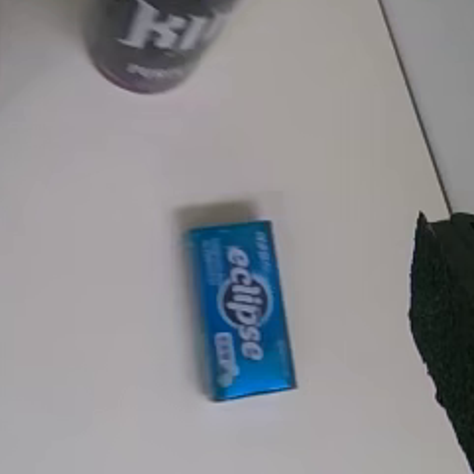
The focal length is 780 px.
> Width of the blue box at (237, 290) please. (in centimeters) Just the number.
4
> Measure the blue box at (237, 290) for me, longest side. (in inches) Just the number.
3
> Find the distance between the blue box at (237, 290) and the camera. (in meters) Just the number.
0.35
